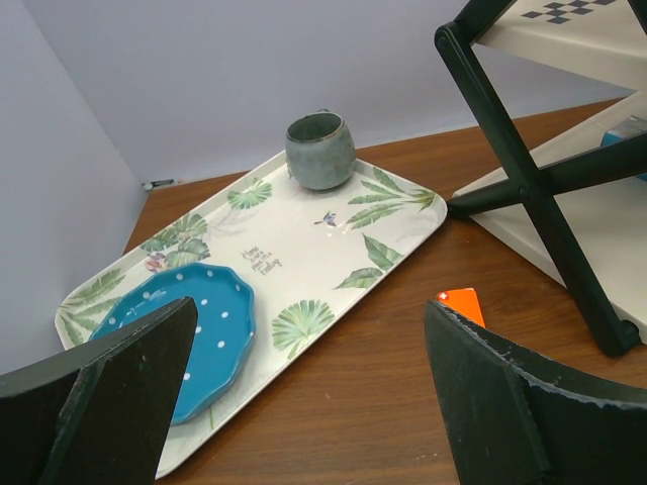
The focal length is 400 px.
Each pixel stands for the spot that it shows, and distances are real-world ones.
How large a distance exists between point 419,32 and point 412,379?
1.536 ft

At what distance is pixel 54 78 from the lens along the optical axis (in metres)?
0.55

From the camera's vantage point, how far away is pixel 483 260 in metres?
0.43

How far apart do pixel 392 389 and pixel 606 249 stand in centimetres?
25.0

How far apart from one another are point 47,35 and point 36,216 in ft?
0.87

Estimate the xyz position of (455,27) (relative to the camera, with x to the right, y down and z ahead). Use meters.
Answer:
(0.104, -0.181, 0.324)

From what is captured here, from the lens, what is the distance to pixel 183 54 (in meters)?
0.57

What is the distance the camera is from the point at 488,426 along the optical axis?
0.297 feet

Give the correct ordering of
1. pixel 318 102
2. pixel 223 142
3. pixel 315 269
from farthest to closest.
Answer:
1. pixel 223 142
2. pixel 318 102
3. pixel 315 269

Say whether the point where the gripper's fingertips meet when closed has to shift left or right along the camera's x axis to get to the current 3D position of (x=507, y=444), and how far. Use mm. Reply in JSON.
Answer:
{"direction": "right", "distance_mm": 45}

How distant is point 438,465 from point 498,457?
0.851 ft

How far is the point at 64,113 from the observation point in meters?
0.56

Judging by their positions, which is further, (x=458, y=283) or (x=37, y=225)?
(x=37, y=225)

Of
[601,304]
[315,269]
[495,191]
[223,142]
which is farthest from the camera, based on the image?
[223,142]

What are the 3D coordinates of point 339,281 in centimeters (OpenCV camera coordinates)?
(1.0, 4.1, 44.7)

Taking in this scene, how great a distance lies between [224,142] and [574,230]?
527 mm

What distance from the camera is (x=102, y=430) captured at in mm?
86

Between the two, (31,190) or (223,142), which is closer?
(31,190)

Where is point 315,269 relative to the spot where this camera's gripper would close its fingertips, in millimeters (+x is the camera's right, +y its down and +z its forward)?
(-9, 4, 319)

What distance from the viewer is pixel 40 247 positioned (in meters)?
0.48

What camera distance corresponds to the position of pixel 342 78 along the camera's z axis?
1.957 ft

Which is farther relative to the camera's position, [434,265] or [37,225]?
[37,225]

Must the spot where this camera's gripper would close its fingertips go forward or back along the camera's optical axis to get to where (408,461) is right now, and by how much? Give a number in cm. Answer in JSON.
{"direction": "forward", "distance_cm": 16.5}

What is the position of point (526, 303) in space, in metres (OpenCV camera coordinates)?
(0.194, 0.058, 0.388)

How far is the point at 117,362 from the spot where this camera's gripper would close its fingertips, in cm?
7.0

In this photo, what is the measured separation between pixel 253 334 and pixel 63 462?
1.048ft

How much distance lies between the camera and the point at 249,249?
0.52 meters
